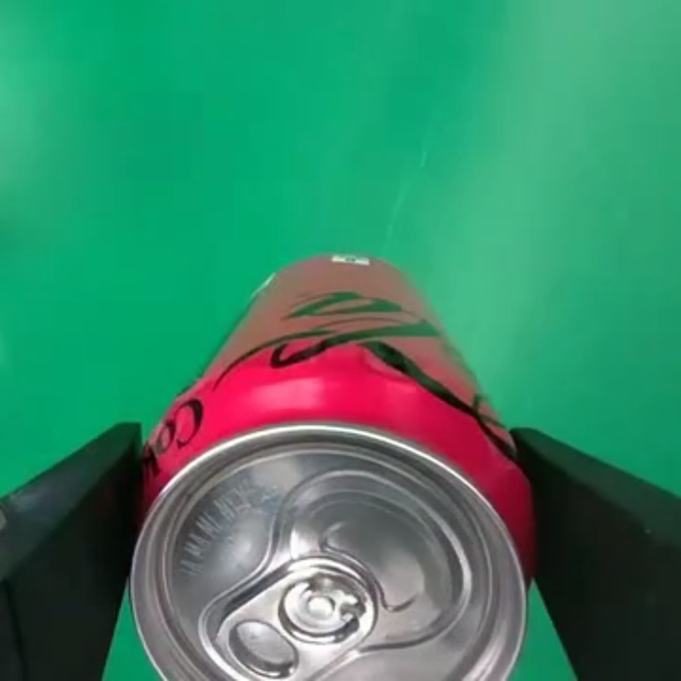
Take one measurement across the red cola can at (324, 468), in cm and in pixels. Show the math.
True size ≈ 5.0 cm
Opposite edges: (144, 468), (517, 468)
Size in the image = 517 - 144 = 373 px
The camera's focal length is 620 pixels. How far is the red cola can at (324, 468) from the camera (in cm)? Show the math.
Distance = focal length · true size / size in the image = 620 · 5.0 / 373 = 8.3 cm
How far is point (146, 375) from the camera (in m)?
0.292
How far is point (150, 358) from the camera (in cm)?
29.2
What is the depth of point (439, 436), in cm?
7.6
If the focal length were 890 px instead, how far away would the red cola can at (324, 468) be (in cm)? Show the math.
Distance = focal length · true size / size in the image = 890 · 5.0 / 373 = 11.9 cm
